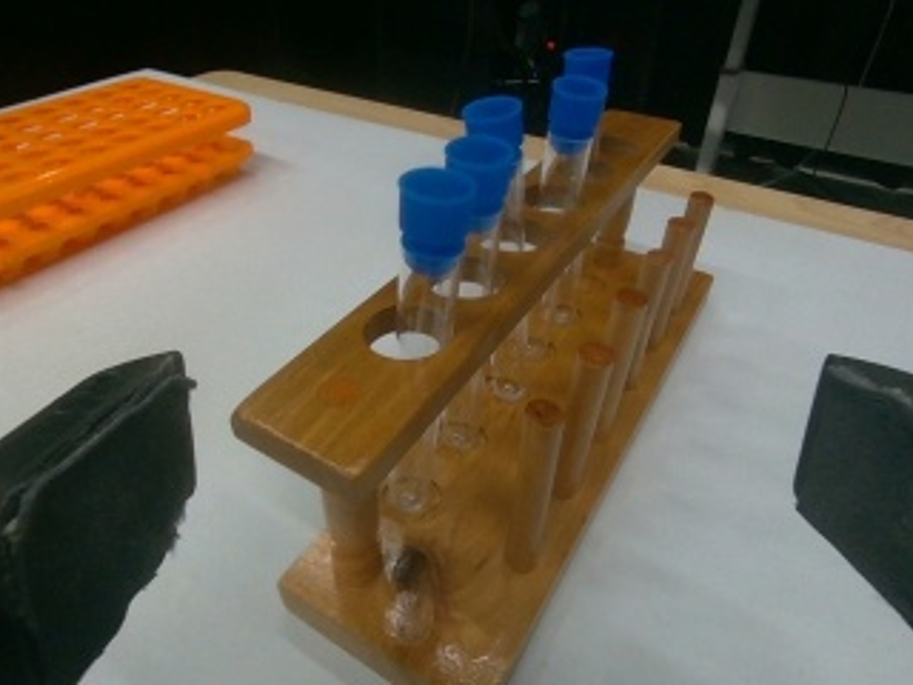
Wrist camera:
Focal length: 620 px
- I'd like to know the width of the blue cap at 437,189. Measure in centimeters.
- 1.4 centimeters
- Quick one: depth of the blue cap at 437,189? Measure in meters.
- 0.133 meters
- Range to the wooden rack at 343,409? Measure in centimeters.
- 13.1 centimeters
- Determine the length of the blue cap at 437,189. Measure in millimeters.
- 22 millimeters
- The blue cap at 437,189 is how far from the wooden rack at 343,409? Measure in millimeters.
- 51 millimeters
